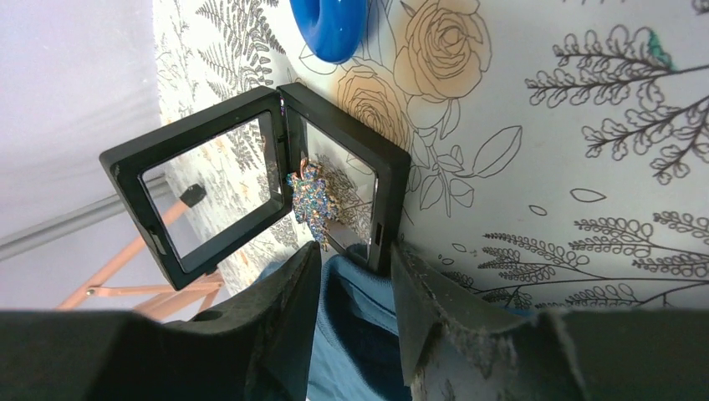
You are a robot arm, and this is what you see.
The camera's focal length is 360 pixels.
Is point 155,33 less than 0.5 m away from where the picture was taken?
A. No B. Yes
B. Yes
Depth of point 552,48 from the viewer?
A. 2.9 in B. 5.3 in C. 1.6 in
A. 2.9 in
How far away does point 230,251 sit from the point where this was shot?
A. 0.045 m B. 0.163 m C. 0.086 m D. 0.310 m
B. 0.163 m
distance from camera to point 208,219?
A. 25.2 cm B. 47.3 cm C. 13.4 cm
B. 47.3 cm
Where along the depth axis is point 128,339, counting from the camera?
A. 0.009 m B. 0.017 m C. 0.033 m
C. 0.033 m
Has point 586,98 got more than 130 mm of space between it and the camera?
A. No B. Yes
A. No
